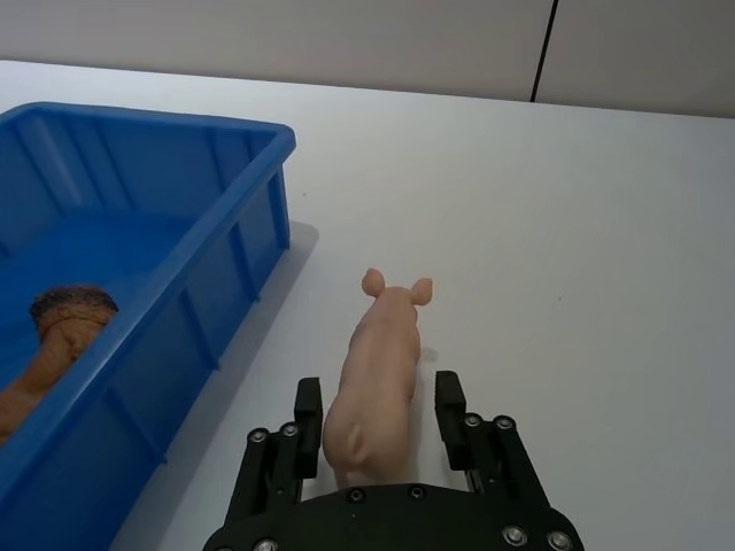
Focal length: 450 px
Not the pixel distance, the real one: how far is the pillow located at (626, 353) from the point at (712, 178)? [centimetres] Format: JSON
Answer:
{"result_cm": null}
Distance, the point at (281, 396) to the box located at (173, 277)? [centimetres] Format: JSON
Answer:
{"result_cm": 8}
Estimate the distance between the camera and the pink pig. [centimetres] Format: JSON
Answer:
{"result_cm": 16}
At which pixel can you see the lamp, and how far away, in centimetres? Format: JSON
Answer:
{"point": null, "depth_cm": null}
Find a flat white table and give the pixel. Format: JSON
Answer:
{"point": [551, 230]}
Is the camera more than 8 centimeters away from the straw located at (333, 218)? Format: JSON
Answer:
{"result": null}
